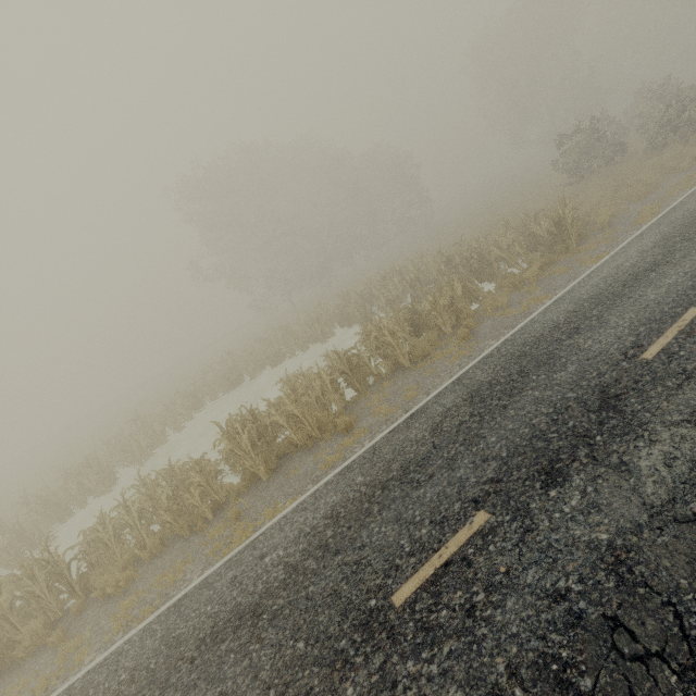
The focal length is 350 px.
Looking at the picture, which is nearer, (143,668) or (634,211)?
(143,668)

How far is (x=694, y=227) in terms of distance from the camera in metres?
9.56

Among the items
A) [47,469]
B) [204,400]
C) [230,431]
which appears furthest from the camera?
[47,469]

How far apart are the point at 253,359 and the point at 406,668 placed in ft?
67.7

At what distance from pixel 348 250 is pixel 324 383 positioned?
31.3 meters

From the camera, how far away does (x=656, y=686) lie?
2906 millimetres

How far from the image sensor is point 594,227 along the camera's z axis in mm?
14344

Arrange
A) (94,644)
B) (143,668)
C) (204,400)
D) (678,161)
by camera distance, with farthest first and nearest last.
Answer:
(204,400) → (678,161) → (94,644) → (143,668)

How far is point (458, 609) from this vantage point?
4.12 meters

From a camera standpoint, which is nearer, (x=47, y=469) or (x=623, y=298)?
(x=623, y=298)

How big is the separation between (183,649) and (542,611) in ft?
18.3

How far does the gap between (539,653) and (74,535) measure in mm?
18559

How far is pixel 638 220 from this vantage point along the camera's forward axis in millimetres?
12211

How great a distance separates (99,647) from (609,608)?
916 centimetres

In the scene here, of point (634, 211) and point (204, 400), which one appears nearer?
point (634, 211)

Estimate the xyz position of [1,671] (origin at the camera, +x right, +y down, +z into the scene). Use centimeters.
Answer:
(-802, 749, 805)

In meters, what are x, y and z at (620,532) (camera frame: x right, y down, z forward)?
(3.13, 2.12, 4.00)

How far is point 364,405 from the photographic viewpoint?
10.7 m

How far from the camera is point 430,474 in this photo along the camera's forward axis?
6.32 metres

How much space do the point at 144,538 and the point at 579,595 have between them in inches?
428
